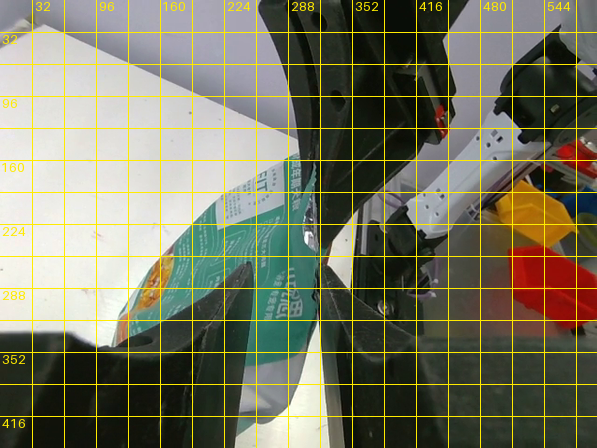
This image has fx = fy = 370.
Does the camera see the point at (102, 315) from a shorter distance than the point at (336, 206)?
nope
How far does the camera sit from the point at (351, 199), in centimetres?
20.2 centimeters
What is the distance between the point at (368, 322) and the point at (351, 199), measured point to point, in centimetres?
12.1 centimeters
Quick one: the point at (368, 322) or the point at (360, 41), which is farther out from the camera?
the point at (360, 41)
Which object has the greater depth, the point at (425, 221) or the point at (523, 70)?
the point at (425, 221)
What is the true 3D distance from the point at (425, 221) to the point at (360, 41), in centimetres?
42.2 centimeters
